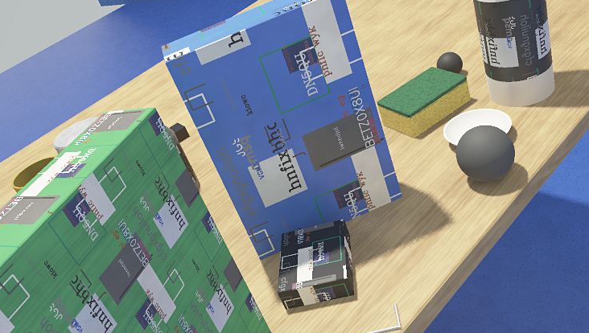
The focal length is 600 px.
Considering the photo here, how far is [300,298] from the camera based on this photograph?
2.101ft

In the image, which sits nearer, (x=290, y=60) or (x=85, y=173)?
(x=85, y=173)

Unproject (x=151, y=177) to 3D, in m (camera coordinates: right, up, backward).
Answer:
(-0.107, -0.008, -0.449)

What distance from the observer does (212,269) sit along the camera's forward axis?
513 millimetres

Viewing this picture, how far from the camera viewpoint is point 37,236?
1.183 ft

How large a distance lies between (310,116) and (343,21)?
108mm

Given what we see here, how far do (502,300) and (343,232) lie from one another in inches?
36.00

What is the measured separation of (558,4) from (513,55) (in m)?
0.332

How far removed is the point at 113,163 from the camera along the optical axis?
41.6 cm

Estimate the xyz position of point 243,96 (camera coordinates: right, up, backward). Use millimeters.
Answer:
(-53, 73, -625)

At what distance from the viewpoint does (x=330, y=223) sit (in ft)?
2.303

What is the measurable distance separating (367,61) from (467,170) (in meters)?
0.444

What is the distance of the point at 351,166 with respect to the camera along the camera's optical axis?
0.700 meters

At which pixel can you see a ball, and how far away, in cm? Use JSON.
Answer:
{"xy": [450, 62], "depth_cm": 91.5}

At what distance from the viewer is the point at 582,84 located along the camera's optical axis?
2.669ft

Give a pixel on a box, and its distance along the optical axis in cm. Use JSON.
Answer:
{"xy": [315, 265], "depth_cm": 65.2}

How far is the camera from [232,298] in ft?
1.763

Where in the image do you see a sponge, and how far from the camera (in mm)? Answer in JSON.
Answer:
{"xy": [424, 100], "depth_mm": 831}

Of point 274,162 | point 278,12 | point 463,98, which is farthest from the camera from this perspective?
point 463,98

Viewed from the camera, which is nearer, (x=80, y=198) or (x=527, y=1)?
(x=80, y=198)
